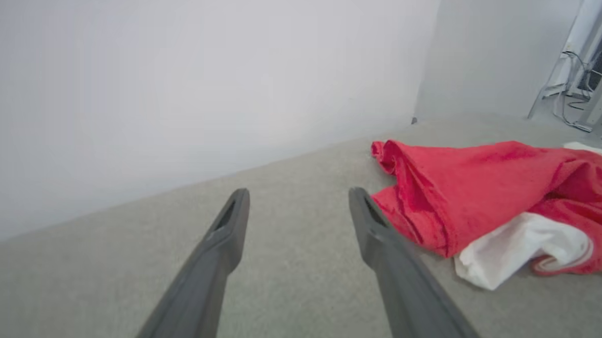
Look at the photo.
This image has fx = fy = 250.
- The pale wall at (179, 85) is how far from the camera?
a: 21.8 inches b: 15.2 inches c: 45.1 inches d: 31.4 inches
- b
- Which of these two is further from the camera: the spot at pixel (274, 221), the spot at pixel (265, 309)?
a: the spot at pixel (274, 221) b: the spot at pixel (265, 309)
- a
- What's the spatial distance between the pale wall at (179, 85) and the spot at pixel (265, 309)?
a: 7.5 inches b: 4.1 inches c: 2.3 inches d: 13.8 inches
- d
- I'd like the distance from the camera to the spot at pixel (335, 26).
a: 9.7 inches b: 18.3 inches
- b
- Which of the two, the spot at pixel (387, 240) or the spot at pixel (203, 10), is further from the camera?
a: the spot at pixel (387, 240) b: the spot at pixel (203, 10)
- b
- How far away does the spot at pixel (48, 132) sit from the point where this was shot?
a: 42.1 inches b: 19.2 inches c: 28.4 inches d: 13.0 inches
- d
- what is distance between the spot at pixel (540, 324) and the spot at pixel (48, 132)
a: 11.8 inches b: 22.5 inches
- b
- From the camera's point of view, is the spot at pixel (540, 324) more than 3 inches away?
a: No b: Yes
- b
